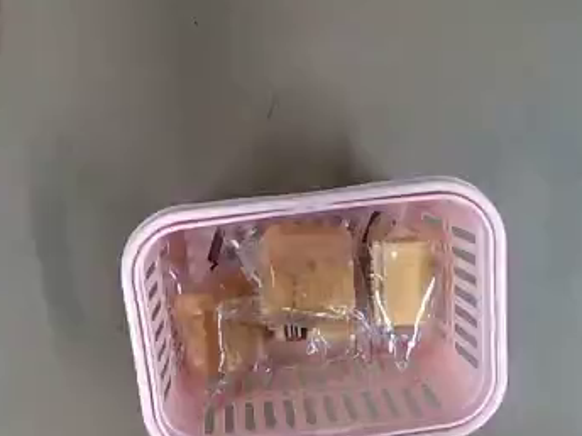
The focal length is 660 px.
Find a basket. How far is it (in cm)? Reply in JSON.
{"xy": [190, 418], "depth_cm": 53.8}
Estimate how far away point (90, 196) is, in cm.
60.8
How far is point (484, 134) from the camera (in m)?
0.59
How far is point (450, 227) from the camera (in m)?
0.52
